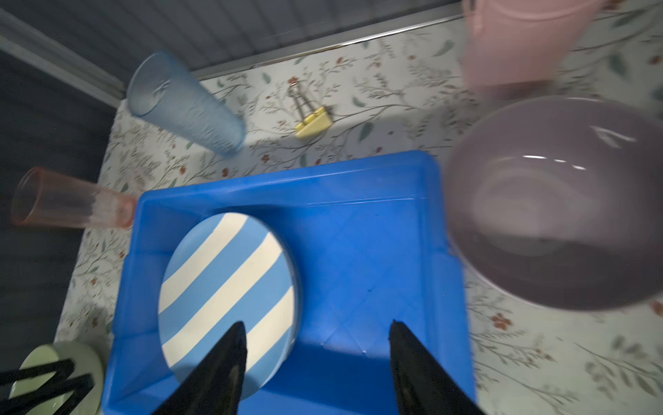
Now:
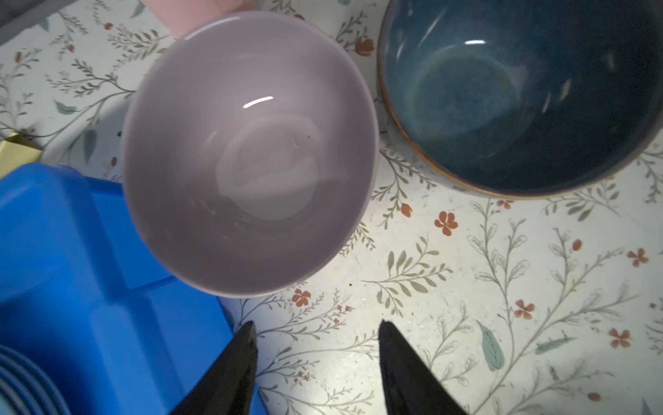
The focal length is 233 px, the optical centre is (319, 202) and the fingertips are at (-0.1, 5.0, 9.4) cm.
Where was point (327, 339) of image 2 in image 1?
[514, 369]
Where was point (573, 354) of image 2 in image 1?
out of view
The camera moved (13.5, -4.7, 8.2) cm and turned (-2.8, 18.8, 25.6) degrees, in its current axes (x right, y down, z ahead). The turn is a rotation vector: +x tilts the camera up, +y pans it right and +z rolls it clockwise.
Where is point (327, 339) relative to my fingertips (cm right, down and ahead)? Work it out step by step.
In image 1: (514, 369)
Lens distortion: small
With the camera's turn undone = (514, 369) rotated by (2.8, -18.8, -25.6) degrees = (444, 258)
Disparity in x = 444 − 327 = 117 px
Pixels from centre = 444 − 319 = 125 px
Depth = (focal length × move right − pixels from centre × move ahead) / disparity = (233 × 13.5 − 125 × 8.2) / 117 = (3145.5 − 1025) / 117 = 2120.5 / 117 = 18.1 cm
Right of the camera ≈ 0.7 cm
Down from the camera ≈ 10.0 cm
Offset = (right, down, depth) − fingertips = (0.7, 10.0, 18.1) − (-0.1, 5.0, 9.4) = (0.8, 5.0, 8.7) cm
Would the fingertips close on that exact spot? no
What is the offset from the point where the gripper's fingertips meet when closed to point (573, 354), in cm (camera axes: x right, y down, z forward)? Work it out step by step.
In image 1: out of view, so can't triangulate
Estimated depth ≈ 16.6 cm
Right of the camera ≈ 18.2 cm
Down from the camera ≈ 10.2 cm
Offset = (right, down, depth) − fingertips = (18.2, 10.2, 16.6) − (-0.1, 5.0, 9.4) = (18.3, 5.2, 7.2) cm
Would the fingertips close on that exact spot? no
